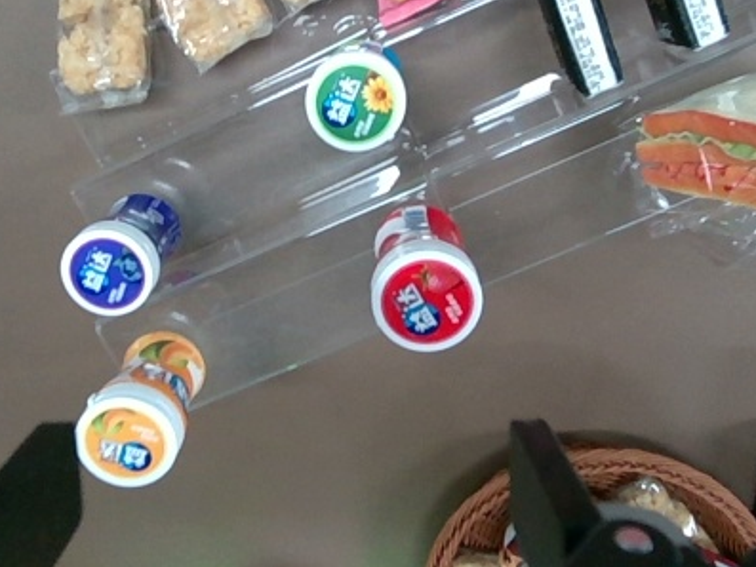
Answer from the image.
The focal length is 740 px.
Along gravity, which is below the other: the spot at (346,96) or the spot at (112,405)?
The spot at (346,96)
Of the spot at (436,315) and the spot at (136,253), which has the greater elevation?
The spot at (436,315)
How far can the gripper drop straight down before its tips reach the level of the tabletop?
42.9 cm
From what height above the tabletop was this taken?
56.6 cm
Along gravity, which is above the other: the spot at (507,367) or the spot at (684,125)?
The spot at (684,125)
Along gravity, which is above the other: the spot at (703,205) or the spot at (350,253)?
The spot at (703,205)
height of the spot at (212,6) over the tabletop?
4.3 cm
